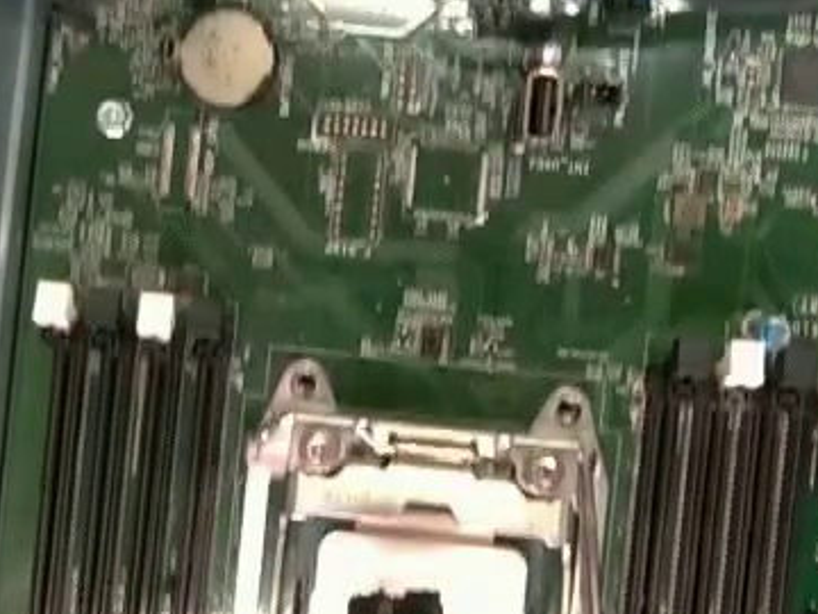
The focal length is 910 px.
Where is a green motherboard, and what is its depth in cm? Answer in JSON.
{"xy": [482, 226], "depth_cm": 19.2}
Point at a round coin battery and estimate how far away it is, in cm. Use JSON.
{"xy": [226, 57], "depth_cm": 18.7}
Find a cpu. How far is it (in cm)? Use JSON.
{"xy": [478, 567], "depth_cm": 18.2}
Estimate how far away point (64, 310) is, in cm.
17.6
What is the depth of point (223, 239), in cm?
19.3
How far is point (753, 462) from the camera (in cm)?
18.5
